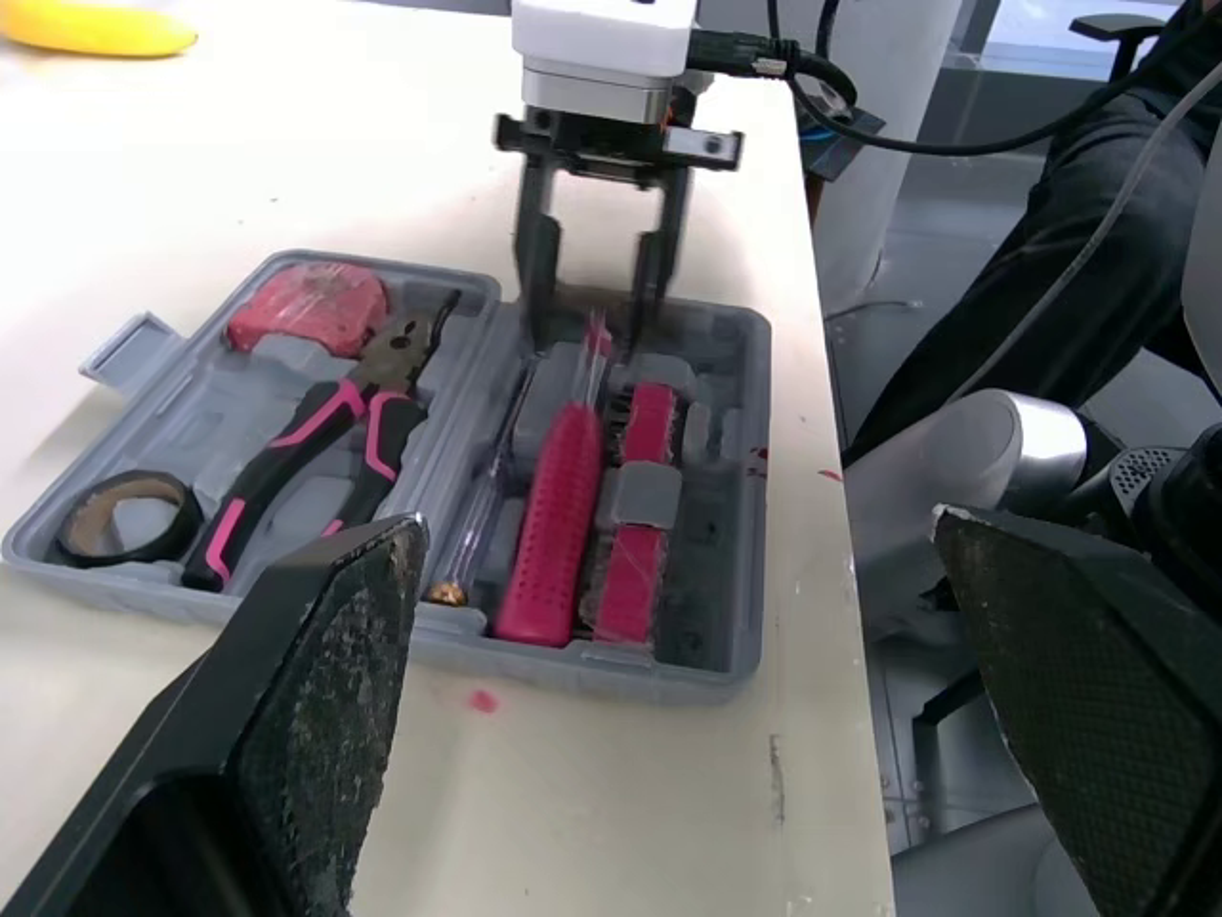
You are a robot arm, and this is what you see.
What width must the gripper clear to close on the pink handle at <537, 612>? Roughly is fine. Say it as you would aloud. two centimetres
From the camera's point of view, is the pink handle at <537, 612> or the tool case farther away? the tool case
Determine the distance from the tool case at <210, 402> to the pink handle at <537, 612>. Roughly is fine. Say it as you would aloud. sixteen centimetres
